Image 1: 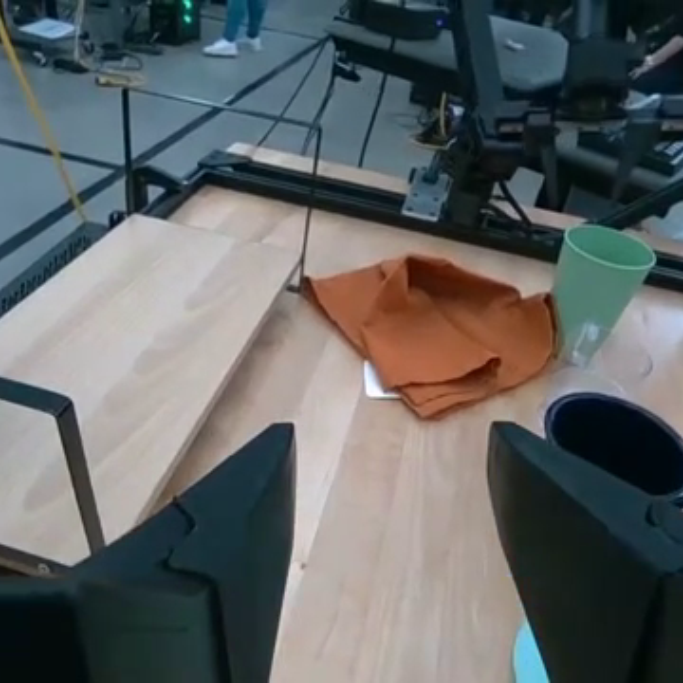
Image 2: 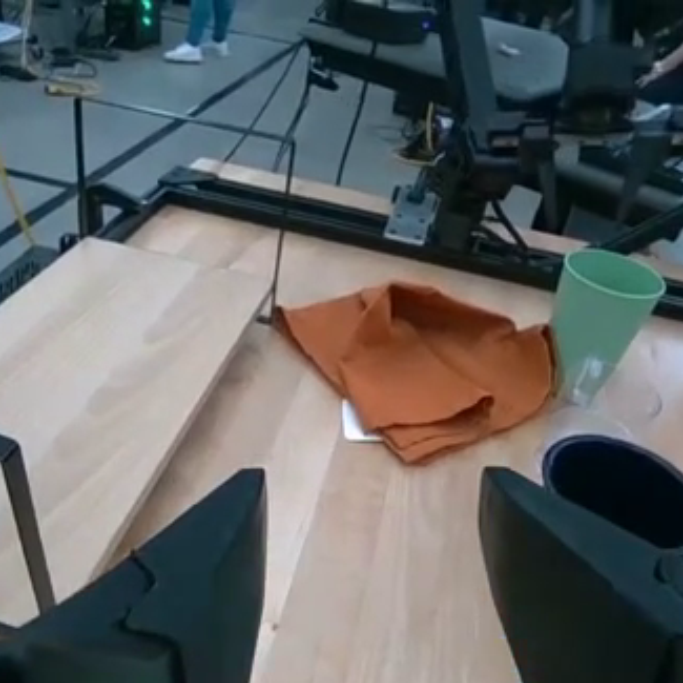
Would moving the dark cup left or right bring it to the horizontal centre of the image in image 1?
left
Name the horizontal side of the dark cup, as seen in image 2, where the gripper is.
left
